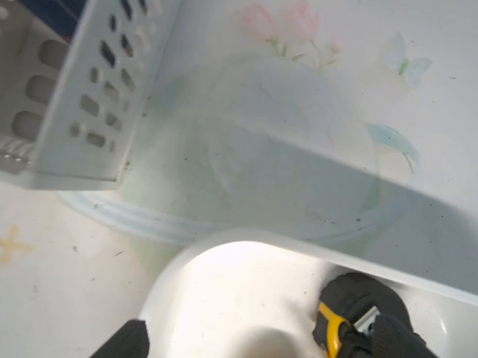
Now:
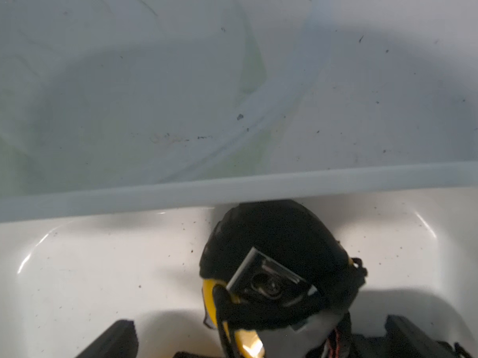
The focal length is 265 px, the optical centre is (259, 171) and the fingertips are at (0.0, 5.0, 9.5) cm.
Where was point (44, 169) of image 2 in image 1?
[234, 204]
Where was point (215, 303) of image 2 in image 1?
[339, 334]
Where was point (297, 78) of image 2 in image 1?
[394, 211]
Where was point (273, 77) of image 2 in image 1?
[382, 205]
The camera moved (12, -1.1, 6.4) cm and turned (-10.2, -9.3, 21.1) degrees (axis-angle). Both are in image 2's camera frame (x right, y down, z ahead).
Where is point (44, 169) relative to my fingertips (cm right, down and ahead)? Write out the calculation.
In image 1: (234, 204)
Lens distortion: small
With the camera's turn undone = (234, 204) rotated by (10.2, 9.3, -21.1) degrees = (281, 156)
Disparity in x = 281 - 44 = 237 px
Pixels from centre = 281 - 259 = 22 px
Depth = (focal length * move right - pixels from centre * move ahead) / disparity = (265 * 12 - 22 * 6.4) / 237 = (3180 - 140.8) / 237 = 3039.2 / 237 = 12.8 cm
Right of the camera = (x - centre x) * depth / focal length = (44 - 259) * 12.8 / 265 = -10.4 cm
Down from the camera = (y - centre y) * depth / focal length = (169 - 171) * 12.8 / 265 = -0.1 cm
Offset = (right, down, depth) - fingertips = (-10.4, -0.1, 12.8) - (0.0, 5.0, 9.5) = (-10.4, -5.1, 3.3) cm
Is that point where the fingertips would close? no
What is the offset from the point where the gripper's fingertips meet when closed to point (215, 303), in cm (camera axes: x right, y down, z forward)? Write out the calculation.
In image 1: (339, 334)
Lens distortion: small
With the camera's turn undone = (339, 334) rotated by (10.2, 9.3, -21.1) degrees = (426, 240)
Disparity in x = 426 - 215 = 211 px
Pixels from centre = 426 - 259 = 167 px
Depth = (focal length * move right - pixels from centre * move ahead) / disparity = (265 * 12 - 167 * 6.4) / 211 = (3180 - 1068.8) / 211 = 2111.2 / 211 = 10.0 cm
Right of the camera: about -1.6 cm
Down from the camera: about 4.6 cm
Offset = (right, down, depth) - fingertips = (-1.6, 4.6, 10.0) - (0.0, 5.0, 9.5) = (-1.6, -0.4, 0.5) cm
Is that point where the fingertips would close? maybe
